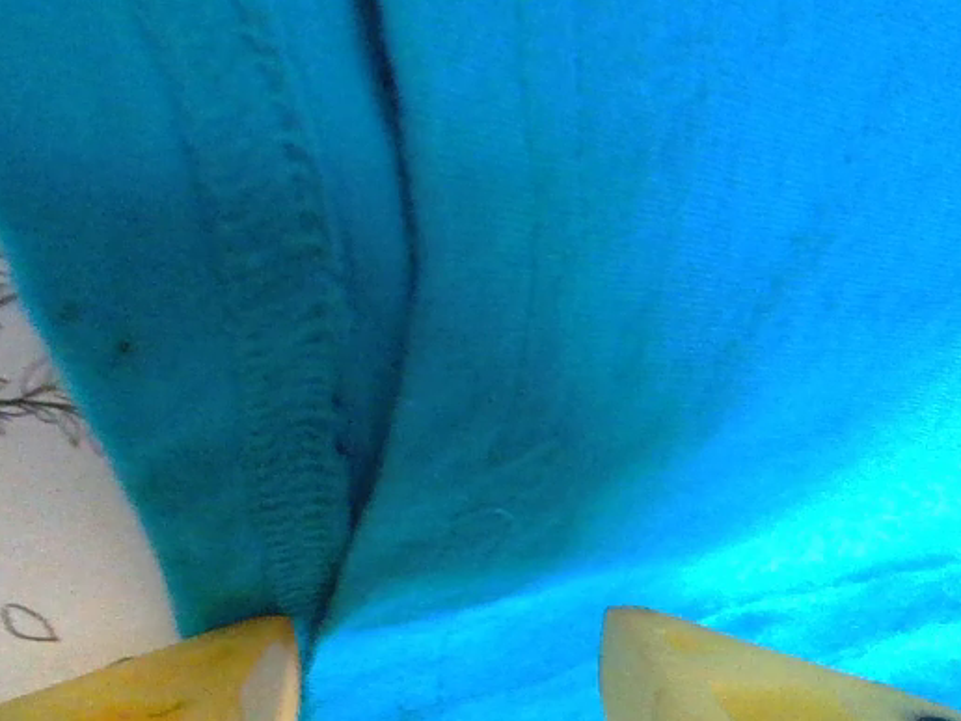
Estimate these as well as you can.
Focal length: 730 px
(1) Estimate the left/right move needed to align the gripper with the blue cloth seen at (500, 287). In centimetres, please. Use signs: + is right.
Solution: 0.5
(2) In the end effector frame, what up/down move lines me up with the blue cloth, in centimetres? Use signs: + is up.
Solution: 4.6
(3) After going 2 cm forward, am I still short of the blue cloth?
Solution: no
